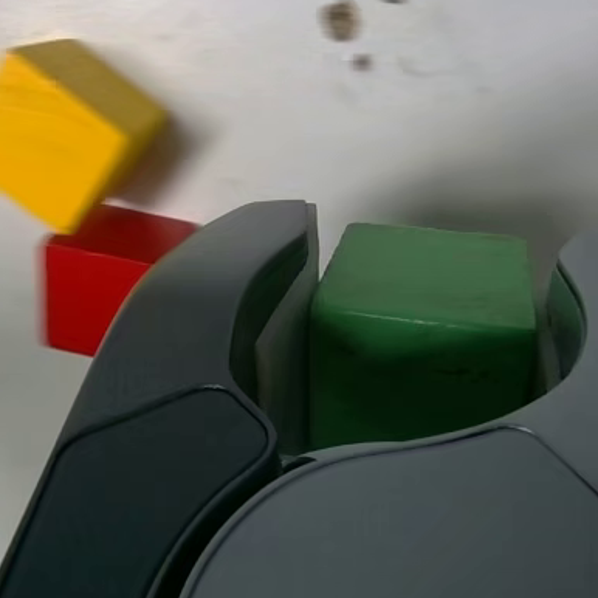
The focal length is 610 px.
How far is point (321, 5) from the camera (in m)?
0.186
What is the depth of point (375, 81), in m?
0.194
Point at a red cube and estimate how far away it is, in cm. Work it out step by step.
Position in the image: (95, 264)
Edge pixels: (43, 328), (139, 212)
Apparent size = √((139 - 43)² + (328 - 212)²) = 151 px
Actual size ≈ 5.1 cm
Distance = focal length · actual size / apparent size = 610 · 5.1 / 151 = 20.6 cm
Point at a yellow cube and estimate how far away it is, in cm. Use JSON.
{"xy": [61, 127], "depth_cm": 17.5}
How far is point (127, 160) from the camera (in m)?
0.194
